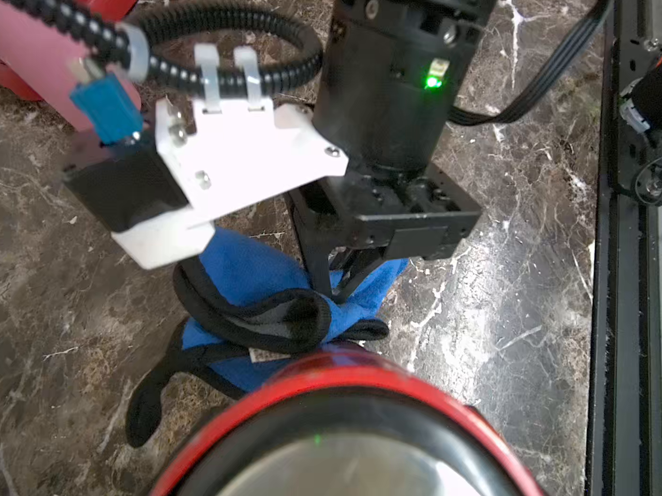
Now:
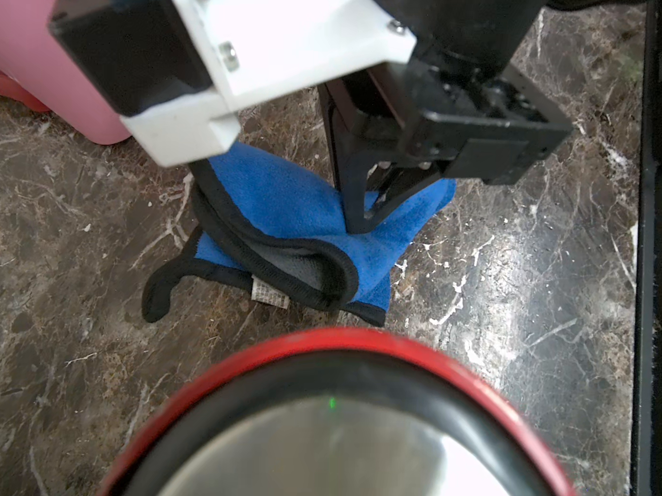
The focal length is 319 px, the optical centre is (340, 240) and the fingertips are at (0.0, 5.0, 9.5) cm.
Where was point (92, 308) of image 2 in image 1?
[74, 301]
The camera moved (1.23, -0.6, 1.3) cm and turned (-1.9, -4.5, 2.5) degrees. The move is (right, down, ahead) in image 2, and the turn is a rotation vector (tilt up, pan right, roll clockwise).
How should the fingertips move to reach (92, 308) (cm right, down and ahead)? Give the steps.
Match in image 1: (74, 301)
Lens distortion: small
Without the rotation = (74, 301) rotated by (1.9, 4.5, -2.5) degrees = (118, 297)
Disparity in x = 118 - 92 = 26 px
Pixels from centre = 118 - 340 = -222 px
Depth = (focal length · move right - pixels from centre · move ahead) / disparity = (319 · 1.23 - (-222) · 1.3) / 26 = (392.37 - (-288.6)) / 26 = 680.97 / 26 = 26.2 cm
Right of the camera ≈ -20.4 cm
Down from the camera ≈ 5.2 cm
From the fingertips = (right, down, depth) - fingertips = (-20.4, 5.2, 26.2) - (0.0, 5.0, 9.5) = (-20.4, 0.2, 16.7) cm
Would the fingertips close on that exact spot? no
